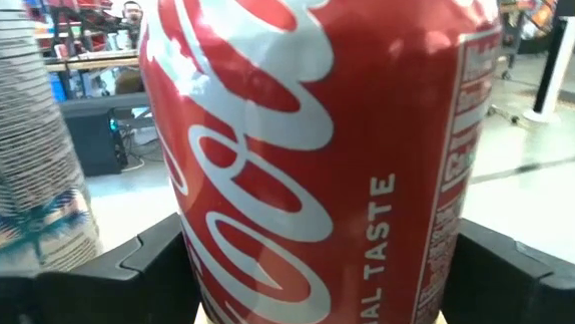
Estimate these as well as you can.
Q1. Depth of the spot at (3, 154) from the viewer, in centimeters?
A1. 11.4 centimeters.

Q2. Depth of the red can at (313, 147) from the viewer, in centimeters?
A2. 4.3 centimeters.

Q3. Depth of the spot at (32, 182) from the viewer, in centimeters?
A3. 12.3 centimeters.

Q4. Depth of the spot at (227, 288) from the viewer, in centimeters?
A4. 6.1 centimeters.

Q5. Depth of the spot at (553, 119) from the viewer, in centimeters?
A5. 299.6 centimeters.

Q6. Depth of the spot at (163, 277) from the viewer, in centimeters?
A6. 6.7 centimeters.

